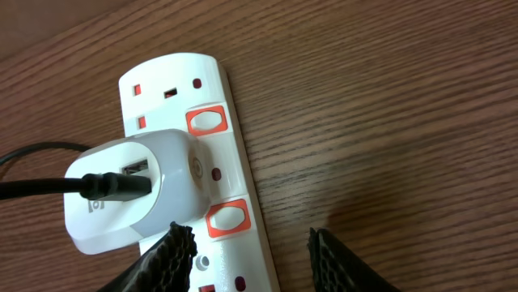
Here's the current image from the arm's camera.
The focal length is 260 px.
Lateral offset direction of the white socket strip relative to the TCP: left or right? -> Left.
Before grasping the white plug adapter seen at (163, 155), what lateral and vertical alignment move is needed? A rough figure will do. Say it as you would aloud. -> Left four centimetres, up two centimetres.
What's the along-axis gap between the gripper tips and the white socket strip? A rough figure will do. Say it as you would aloud. -> Eight centimetres.
What advance is still needed to bring the fingertips level with the white plug adapter seen at (163, 155)? A rough figure will do. Say it as you would aloud. -> Three centimetres.
camera image wise should i go up or down to be aiming at the white socket strip -> Up.
